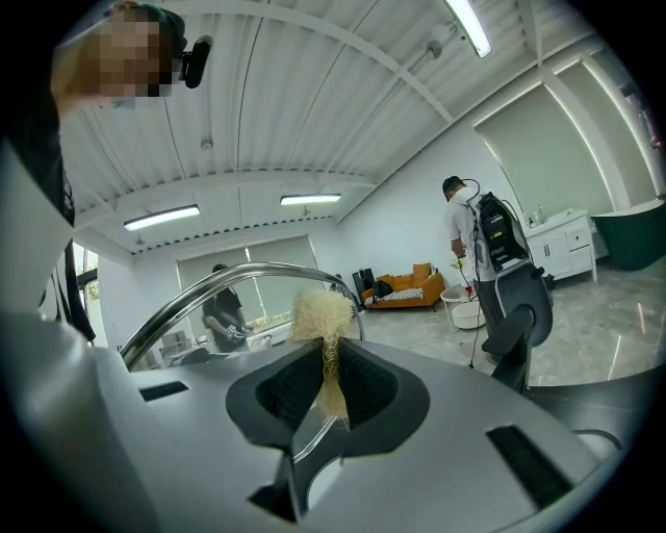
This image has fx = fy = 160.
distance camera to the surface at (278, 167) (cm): 206.9
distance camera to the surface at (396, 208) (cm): 306.2
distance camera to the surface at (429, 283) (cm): 241.3
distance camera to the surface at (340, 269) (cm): 453.1
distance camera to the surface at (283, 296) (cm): 383.8
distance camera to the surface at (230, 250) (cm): 341.8
